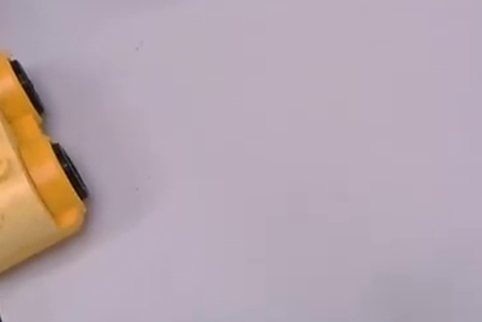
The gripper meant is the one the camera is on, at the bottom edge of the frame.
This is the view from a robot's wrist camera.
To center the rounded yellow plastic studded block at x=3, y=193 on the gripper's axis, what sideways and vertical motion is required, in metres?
left: 0.087 metres / down: 0.027 metres
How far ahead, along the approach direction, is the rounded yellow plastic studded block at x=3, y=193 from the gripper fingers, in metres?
approx. 0.080 metres
